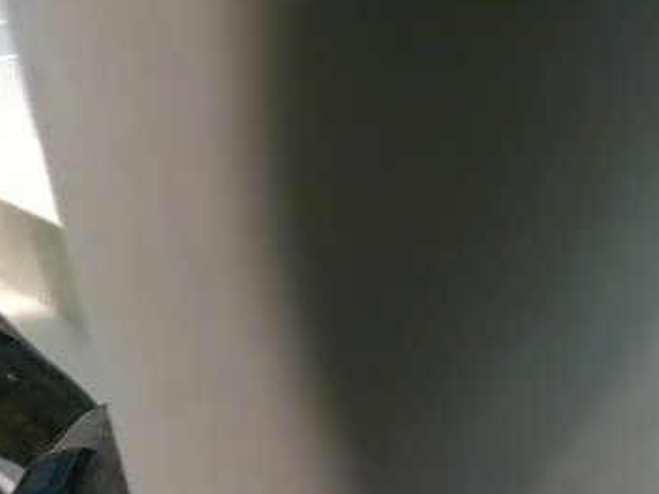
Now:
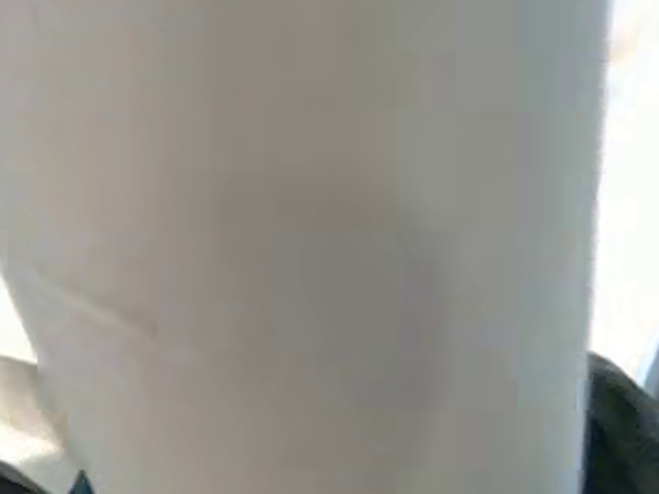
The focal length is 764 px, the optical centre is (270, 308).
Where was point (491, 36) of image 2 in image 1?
out of view
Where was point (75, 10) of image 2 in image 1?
out of view
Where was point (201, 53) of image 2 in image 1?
out of view
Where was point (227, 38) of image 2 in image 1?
out of view
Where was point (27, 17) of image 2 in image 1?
out of view
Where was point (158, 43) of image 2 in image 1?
out of view
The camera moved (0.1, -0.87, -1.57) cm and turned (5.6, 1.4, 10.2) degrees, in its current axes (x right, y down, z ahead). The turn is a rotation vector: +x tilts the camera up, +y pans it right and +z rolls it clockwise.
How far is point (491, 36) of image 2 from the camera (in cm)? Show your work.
In image 1: out of view, so can't triangulate
Depth by eye ≈ 5.3 cm
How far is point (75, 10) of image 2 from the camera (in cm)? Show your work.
In image 1: out of view, so can't triangulate
Depth by eye ≈ 5.0 cm
